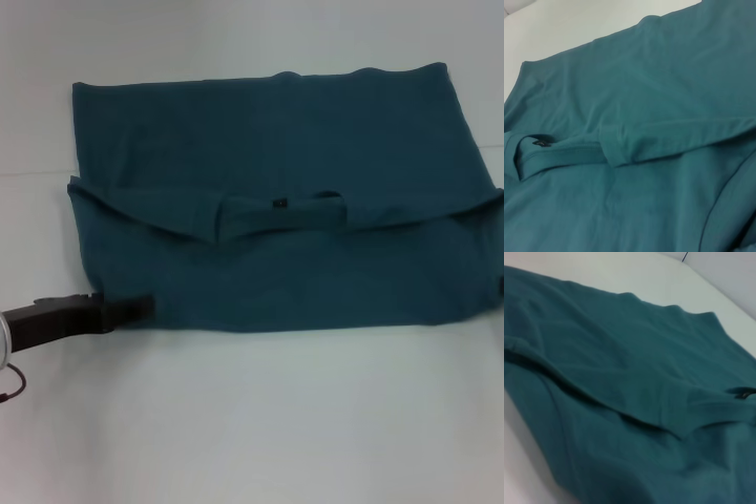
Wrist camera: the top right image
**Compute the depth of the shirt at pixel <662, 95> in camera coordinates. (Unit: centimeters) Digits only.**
40

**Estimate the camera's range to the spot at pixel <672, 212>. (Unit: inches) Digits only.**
11

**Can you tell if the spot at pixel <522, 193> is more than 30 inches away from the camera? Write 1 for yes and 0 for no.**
0

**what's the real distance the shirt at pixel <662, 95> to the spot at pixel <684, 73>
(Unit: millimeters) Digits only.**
41

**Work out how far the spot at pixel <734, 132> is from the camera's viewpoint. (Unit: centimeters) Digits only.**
30

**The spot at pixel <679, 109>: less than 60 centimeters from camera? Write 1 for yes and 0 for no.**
1

